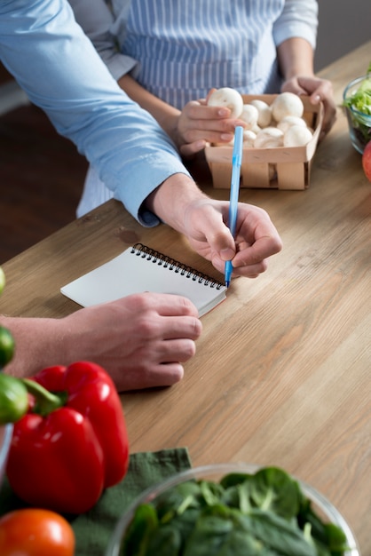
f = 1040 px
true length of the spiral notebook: 14.1 cm.
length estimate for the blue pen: 14.5 cm.
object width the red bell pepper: 7.9 cm.
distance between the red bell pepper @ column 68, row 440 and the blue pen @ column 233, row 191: 31.4 cm.
